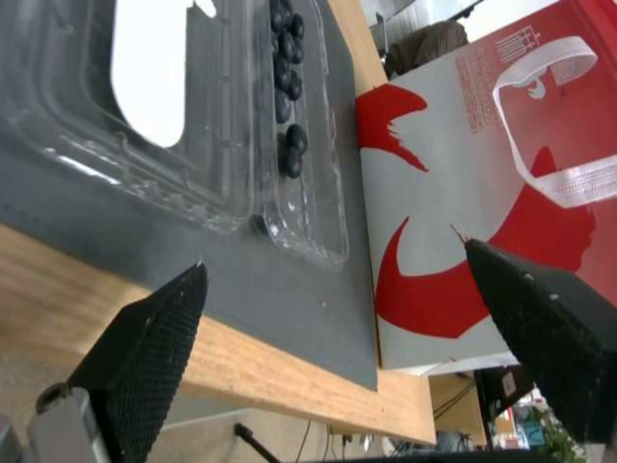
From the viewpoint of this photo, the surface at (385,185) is 39.9 cm away.
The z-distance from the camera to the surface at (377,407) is 31.1 cm.
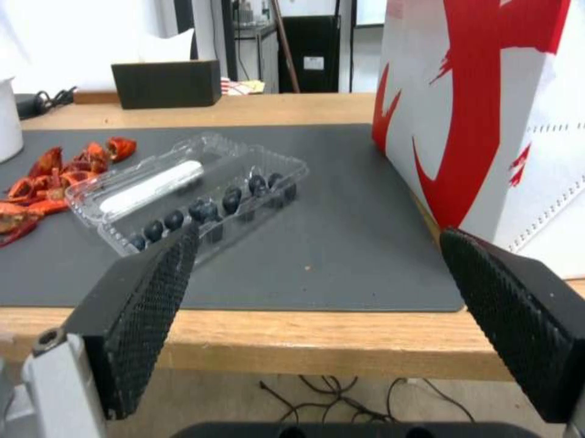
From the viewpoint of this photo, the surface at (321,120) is 61.2 cm away.
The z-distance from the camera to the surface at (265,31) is 195.6 cm.
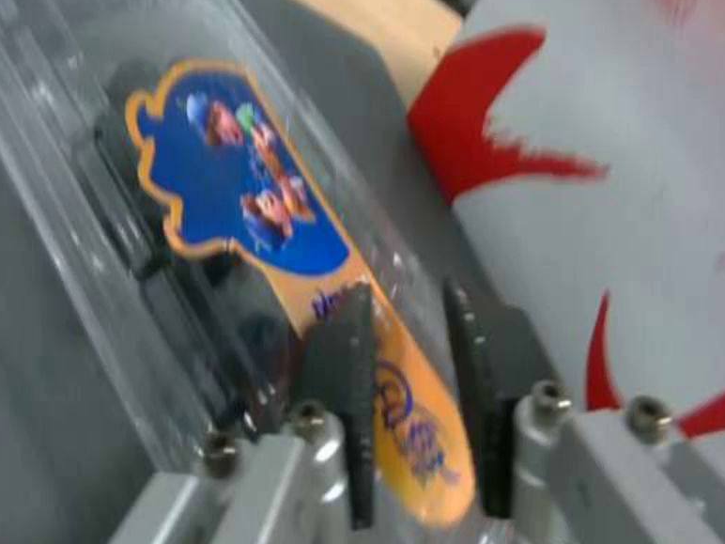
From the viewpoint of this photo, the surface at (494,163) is 29.7 cm away.
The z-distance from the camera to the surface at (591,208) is 24.9 cm.
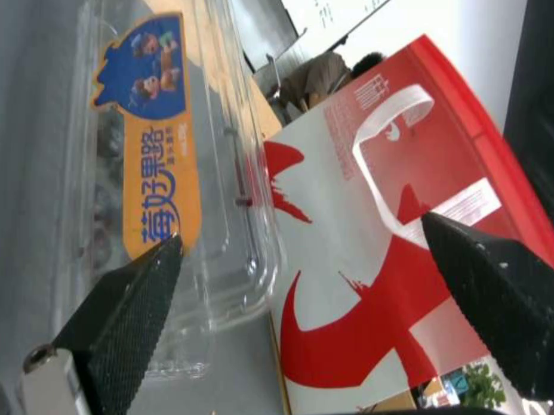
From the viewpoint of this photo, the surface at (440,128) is 30.5 cm away.
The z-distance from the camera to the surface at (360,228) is 33.0 cm.
